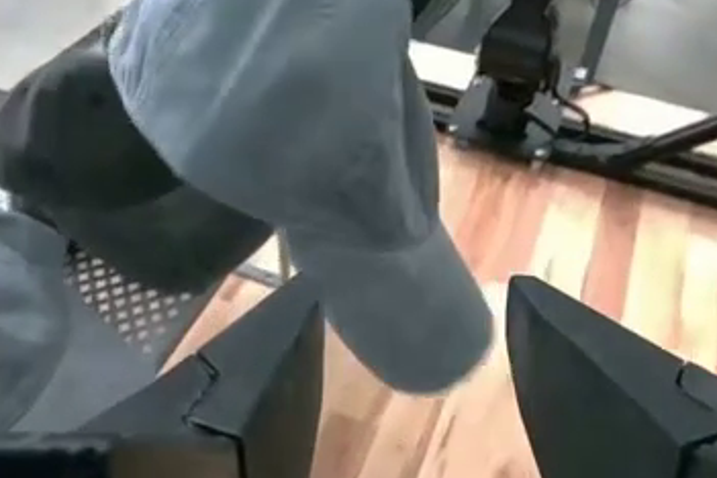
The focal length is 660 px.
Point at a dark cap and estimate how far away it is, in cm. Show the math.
Location: (76, 156)
Endpoints: (18, 85), (208, 285)
Span in the image = √((208 - 18)² + (285 - 85)²) = 276 px
True span ≈ 19.0 cm
Depth = focal length × true span / span in the image = 660 × 19.0 / 276 = 45.4 cm
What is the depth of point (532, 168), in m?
0.814
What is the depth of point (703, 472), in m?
0.055
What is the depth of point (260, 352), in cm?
7.5
